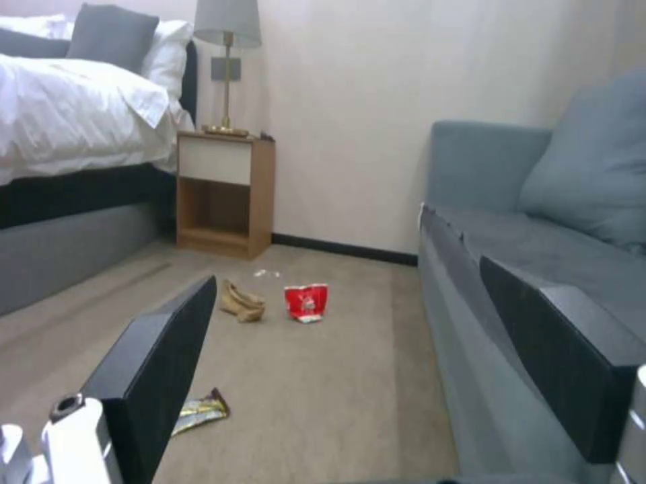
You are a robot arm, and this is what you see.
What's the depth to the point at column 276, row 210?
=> About 189.1 cm
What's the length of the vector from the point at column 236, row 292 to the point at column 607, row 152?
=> About 118.7 cm
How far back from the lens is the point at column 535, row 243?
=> About 76.4 cm
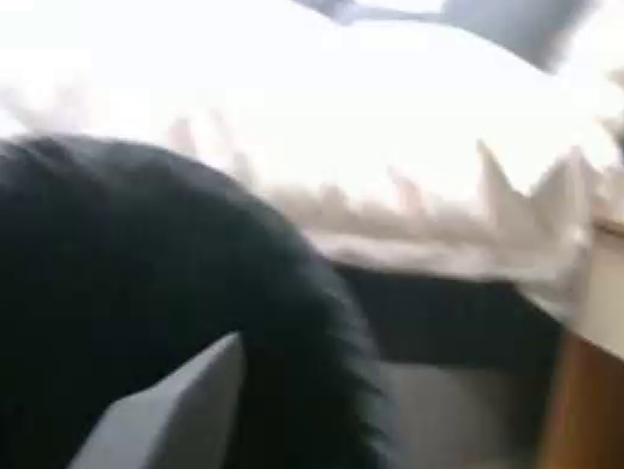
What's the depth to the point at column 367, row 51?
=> About 82.2 cm
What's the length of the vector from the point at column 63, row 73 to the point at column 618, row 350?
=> About 83.8 cm
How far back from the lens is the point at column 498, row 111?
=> About 86.5 cm
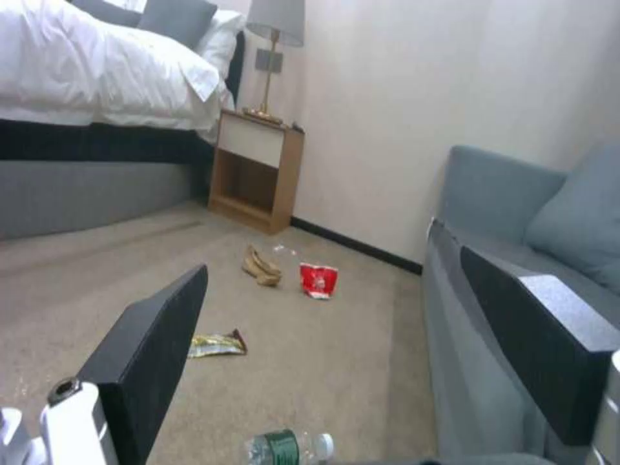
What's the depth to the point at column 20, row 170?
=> About 91.2 cm
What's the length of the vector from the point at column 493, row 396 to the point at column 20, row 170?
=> About 121.9 cm
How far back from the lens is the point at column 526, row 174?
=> About 147.7 cm
